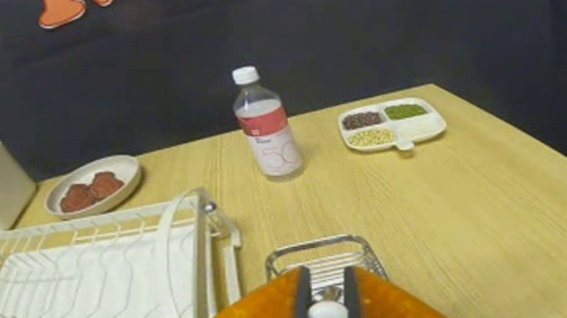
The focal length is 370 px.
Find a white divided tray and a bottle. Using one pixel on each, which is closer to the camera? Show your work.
White divided tray: pixel (419, 127), depth ≈ 54.6 cm
Bottle: pixel (258, 107), depth ≈ 45.2 cm
Depths: 45.2 < 54.6
Closer: bottle
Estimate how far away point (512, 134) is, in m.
0.493
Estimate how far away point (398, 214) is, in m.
0.398
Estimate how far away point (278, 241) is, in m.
0.397
